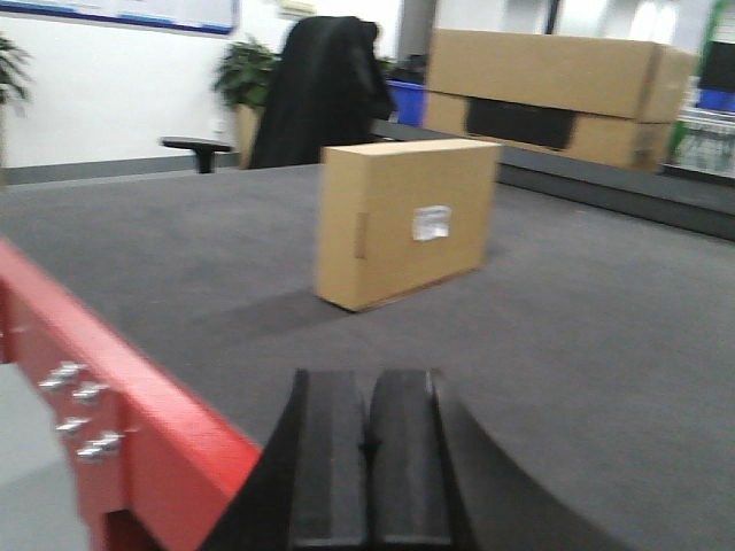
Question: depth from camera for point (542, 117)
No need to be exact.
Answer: 46 in

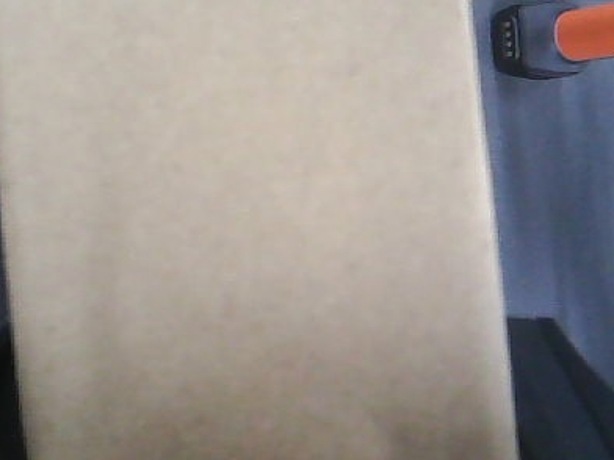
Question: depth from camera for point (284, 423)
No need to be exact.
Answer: 3 in

